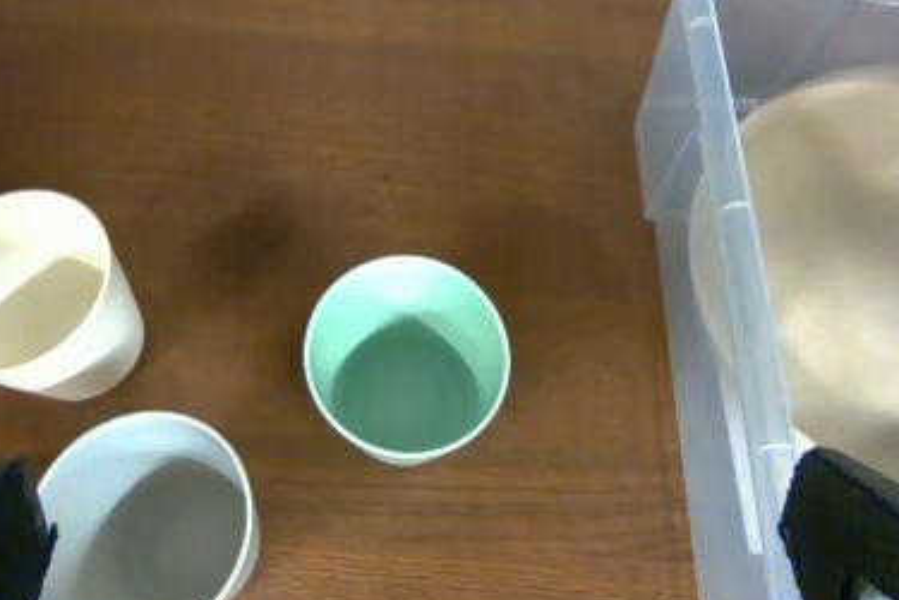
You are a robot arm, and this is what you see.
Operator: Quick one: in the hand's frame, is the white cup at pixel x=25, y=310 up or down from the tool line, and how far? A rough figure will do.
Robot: Down 11 centimetres
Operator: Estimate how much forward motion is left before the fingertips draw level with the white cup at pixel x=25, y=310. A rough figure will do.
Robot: About 22 centimetres
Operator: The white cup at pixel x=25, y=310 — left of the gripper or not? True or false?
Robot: True
